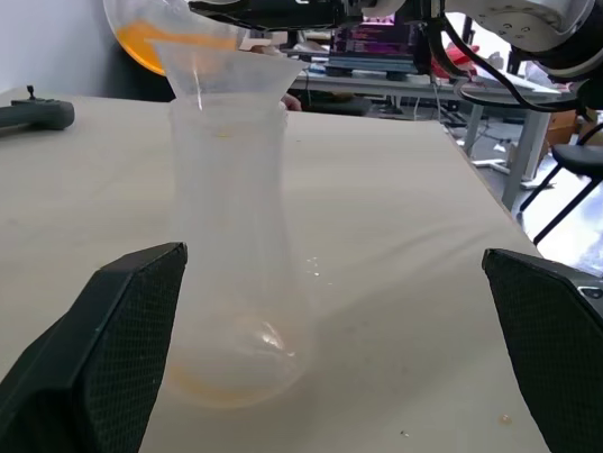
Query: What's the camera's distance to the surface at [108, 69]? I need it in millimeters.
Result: It's roughly 968 mm from the lens.
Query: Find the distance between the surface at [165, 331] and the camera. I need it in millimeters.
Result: Looks like 87 mm.
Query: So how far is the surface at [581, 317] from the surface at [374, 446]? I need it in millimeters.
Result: That's roughly 139 mm.
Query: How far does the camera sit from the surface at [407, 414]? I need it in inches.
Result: That's 7.8 in.
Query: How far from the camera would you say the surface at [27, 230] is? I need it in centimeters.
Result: Somewhere near 33.6 cm.
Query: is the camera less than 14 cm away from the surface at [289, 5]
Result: No
